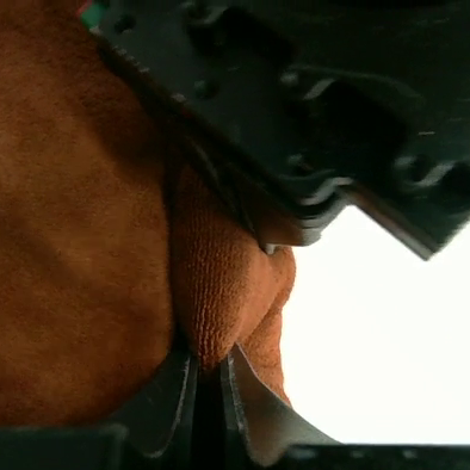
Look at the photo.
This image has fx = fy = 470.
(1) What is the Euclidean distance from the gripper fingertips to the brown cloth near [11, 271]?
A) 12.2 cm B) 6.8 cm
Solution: B
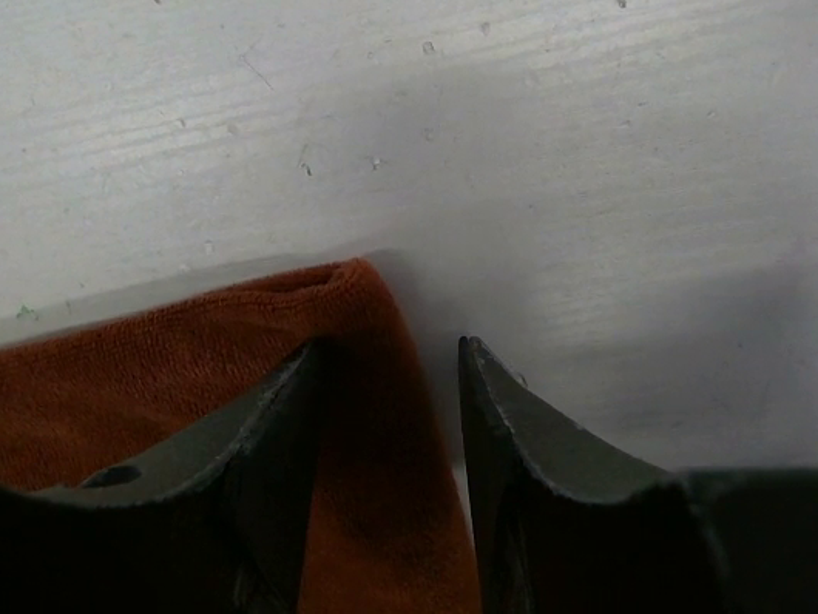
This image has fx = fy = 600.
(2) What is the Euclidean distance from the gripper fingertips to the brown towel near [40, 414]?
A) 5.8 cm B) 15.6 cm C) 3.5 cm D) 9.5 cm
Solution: D
